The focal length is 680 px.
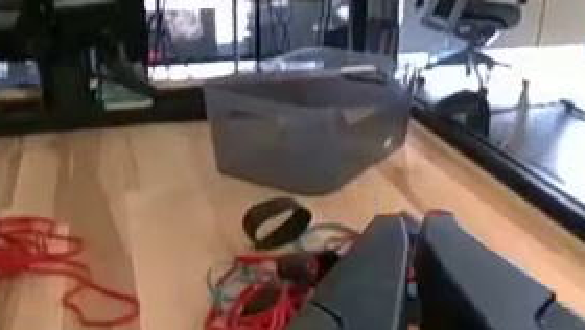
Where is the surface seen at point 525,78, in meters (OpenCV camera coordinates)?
(1.277, -0.473, 3.586)

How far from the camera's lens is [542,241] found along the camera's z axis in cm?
49.6

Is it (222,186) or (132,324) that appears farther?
(222,186)

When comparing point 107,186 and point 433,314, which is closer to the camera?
point 433,314

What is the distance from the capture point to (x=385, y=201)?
0.560m

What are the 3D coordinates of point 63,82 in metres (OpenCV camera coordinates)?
(-0.234, -0.086, 0.720)

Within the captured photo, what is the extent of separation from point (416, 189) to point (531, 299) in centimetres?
52.0

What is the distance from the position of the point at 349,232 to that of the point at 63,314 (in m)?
0.203

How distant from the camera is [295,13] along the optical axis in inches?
129.00

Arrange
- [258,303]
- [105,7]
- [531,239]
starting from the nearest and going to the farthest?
[258,303], [531,239], [105,7]

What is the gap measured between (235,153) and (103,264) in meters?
0.167

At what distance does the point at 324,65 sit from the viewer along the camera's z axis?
2.394 feet

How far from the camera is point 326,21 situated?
311.3cm

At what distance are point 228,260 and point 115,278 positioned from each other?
0.074 m

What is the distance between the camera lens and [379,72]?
70.1 cm

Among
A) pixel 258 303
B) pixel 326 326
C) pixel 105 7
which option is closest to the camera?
pixel 326 326

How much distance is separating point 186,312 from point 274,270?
59 millimetres

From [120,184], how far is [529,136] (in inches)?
115.71

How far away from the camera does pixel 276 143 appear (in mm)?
569

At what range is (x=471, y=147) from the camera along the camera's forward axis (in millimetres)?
653

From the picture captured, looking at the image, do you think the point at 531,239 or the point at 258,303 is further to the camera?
the point at 531,239

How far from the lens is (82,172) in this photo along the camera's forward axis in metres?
0.624

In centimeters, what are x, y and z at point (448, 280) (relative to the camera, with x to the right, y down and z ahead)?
(1.9, 1.4, 8.0)
